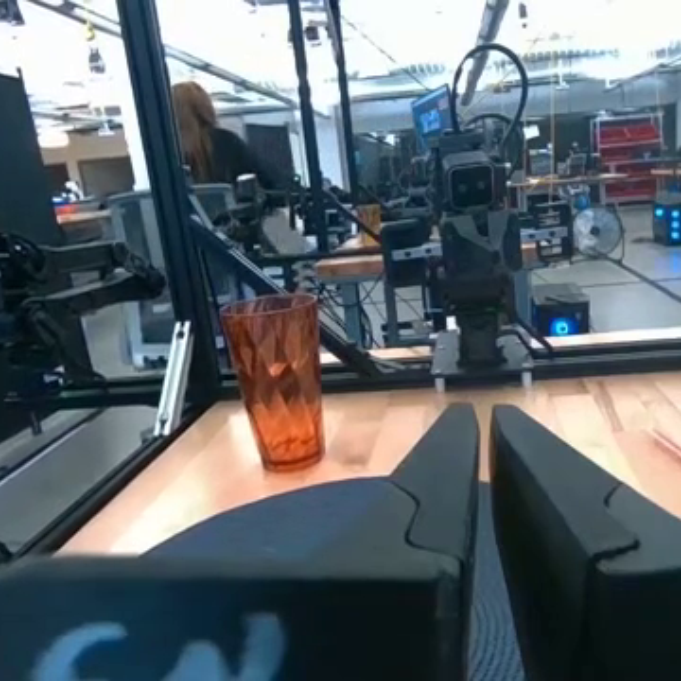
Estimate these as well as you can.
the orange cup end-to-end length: 17.4 cm
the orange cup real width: 7.9 cm
